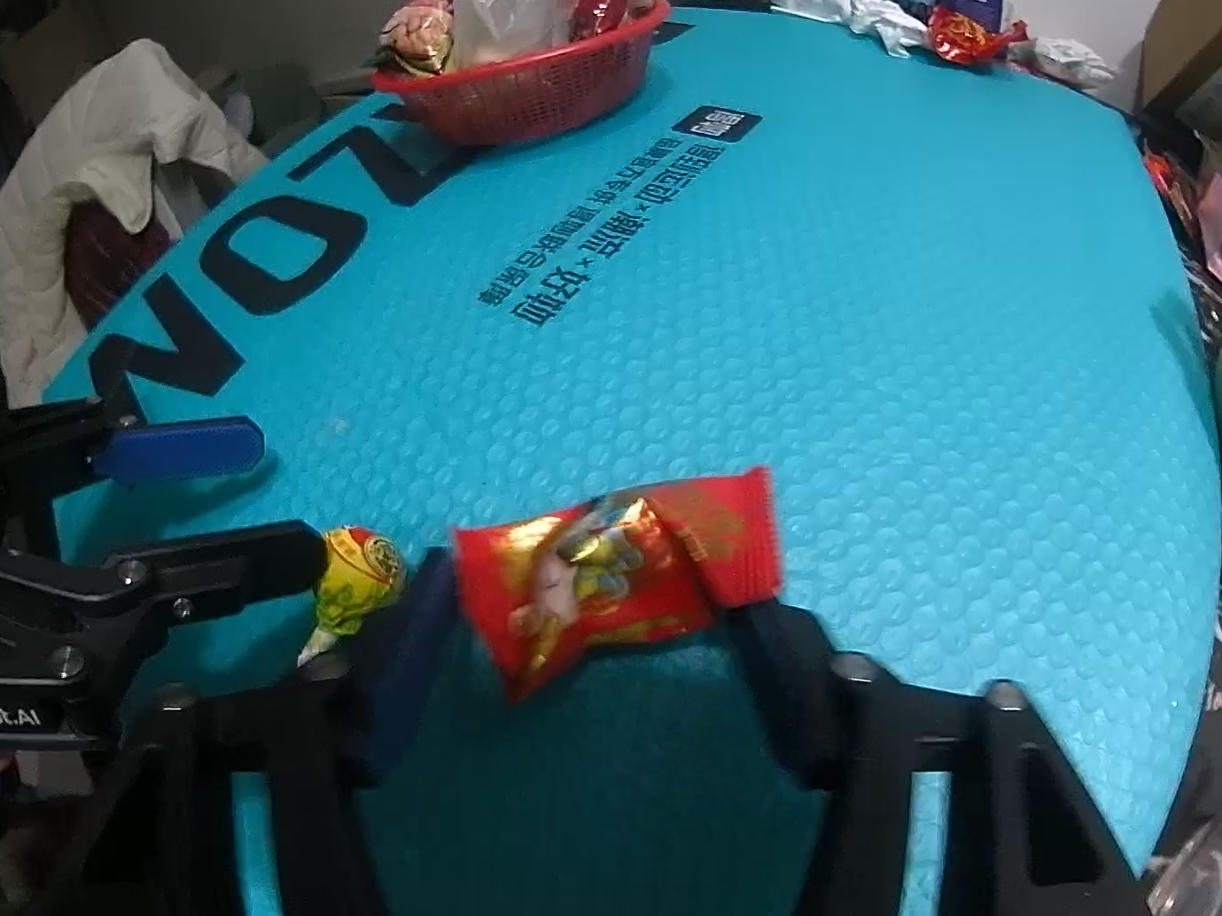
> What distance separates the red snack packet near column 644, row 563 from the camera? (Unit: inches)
4.0 in
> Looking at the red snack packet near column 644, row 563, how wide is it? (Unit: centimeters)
3.1 cm
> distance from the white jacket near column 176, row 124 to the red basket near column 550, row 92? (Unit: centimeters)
61.8 cm
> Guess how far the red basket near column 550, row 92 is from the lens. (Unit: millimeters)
232 mm
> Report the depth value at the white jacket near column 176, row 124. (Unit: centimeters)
48.0 cm
